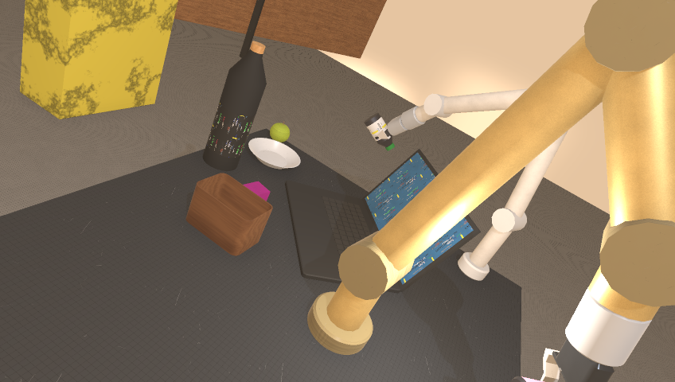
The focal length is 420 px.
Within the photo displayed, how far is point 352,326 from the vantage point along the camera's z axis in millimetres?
716

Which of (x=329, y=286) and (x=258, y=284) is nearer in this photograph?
(x=258, y=284)

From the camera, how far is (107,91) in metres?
2.19

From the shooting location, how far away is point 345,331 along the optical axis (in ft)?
2.35

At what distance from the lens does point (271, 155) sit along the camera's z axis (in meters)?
1.20

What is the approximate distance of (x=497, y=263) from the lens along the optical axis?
106.99 inches

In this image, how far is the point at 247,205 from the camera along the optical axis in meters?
0.86

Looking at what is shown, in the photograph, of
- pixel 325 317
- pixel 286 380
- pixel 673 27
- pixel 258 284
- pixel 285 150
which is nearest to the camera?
pixel 673 27

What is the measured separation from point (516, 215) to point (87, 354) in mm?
912

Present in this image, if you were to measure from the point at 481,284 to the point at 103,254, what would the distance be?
0.88 metres

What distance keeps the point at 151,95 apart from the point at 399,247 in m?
2.32

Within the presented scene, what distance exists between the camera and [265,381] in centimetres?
61.8

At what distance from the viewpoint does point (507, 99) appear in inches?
40.30

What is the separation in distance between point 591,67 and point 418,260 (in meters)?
0.56

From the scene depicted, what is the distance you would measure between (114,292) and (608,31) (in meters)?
0.72

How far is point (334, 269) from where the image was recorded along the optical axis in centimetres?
88.0

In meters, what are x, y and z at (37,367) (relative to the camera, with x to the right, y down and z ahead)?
(-0.363, 0.213, 0.508)

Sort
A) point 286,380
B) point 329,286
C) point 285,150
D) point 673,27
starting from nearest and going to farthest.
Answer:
point 673,27 → point 286,380 → point 329,286 → point 285,150

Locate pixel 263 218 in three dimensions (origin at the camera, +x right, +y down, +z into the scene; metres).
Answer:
(-0.143, 0.053, 0.816)

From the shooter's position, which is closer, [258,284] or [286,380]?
[286,380]

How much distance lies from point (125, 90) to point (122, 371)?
2.11 meters

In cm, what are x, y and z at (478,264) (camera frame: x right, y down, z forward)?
(36.8, 19.2, 109.7)
